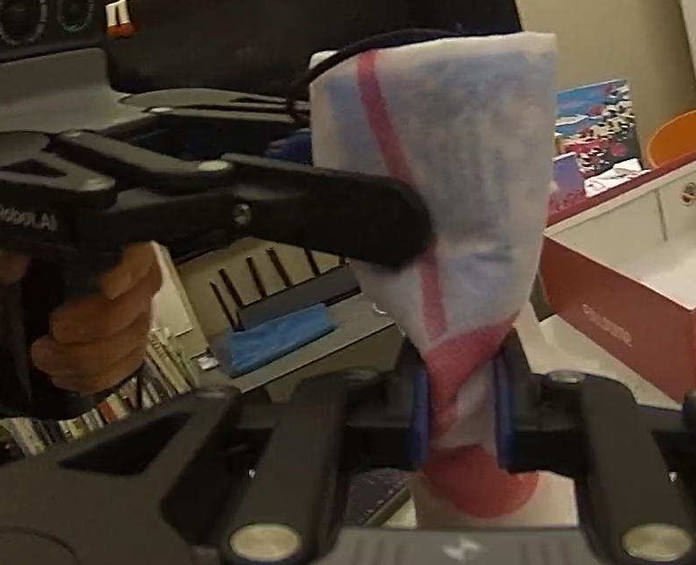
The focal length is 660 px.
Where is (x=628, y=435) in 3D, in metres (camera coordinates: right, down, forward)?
(0.035, 0.020, 0.077)

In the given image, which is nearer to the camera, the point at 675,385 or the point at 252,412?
the point at 252,412

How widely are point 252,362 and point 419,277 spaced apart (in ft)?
5.351

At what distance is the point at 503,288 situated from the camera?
0.365 ft

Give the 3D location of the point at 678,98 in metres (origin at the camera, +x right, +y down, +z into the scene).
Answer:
(1.260, -0.697, 2.240)

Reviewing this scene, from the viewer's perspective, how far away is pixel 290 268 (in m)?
1.963

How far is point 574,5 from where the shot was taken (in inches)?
79.60

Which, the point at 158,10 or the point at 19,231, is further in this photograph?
the point at 158,10

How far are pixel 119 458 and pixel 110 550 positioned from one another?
0.073ft

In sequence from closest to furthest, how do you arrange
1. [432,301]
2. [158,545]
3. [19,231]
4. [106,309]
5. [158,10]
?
[158,545] < [432,301] < [19,231] < [106,309] < [158,10]

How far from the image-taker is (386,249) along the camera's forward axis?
126 mm

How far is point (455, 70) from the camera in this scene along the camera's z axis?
0.105 m

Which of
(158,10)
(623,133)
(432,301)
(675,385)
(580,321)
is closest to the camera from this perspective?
(432,301)

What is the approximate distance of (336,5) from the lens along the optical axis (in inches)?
69.11

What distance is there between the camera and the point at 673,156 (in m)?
1.195

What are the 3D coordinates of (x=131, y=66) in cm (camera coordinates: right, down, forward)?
(-60.0, -55.6, 164.9)

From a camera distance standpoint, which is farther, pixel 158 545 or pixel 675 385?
pixel 675 385

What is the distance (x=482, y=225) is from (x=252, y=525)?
0.067m

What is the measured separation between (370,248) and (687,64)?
259.2cm

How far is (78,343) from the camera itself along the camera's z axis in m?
0.224

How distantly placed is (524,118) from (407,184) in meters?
0.026

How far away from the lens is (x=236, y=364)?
1.723m

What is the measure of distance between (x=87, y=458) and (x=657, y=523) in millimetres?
66
